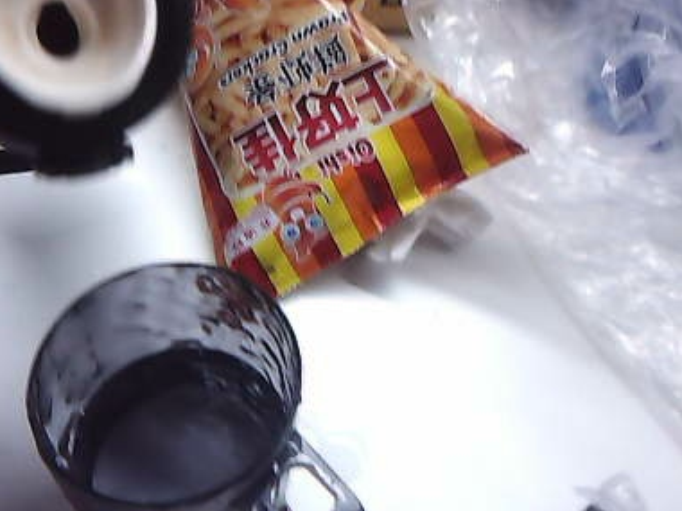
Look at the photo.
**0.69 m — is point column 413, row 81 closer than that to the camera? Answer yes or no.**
Yes.

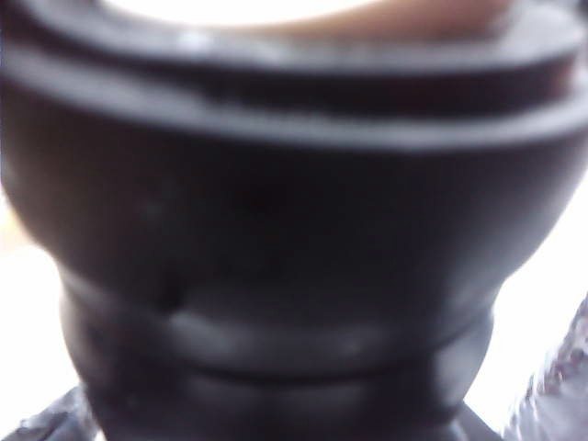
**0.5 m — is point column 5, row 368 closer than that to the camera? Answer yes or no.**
Yes.

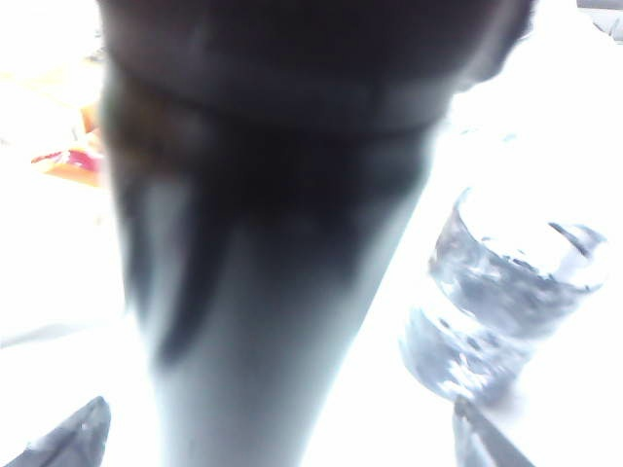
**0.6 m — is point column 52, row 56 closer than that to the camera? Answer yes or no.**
Yes.

